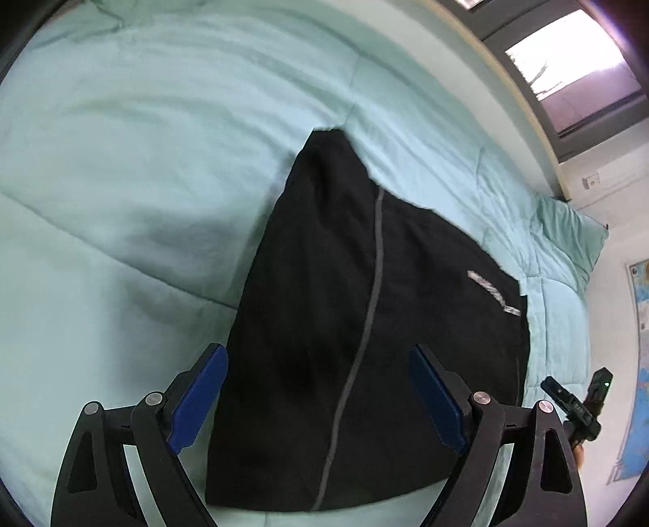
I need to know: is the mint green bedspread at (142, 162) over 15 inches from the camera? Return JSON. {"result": false}
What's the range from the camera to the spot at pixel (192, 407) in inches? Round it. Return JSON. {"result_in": 3}
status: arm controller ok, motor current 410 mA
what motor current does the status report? the motor current is 410 mA.
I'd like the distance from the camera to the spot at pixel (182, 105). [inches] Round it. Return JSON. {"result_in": 7}
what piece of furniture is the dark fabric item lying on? bed
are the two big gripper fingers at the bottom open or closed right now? they're open, with a wide gap between them.
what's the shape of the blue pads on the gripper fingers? they're long and roughly rectangular.
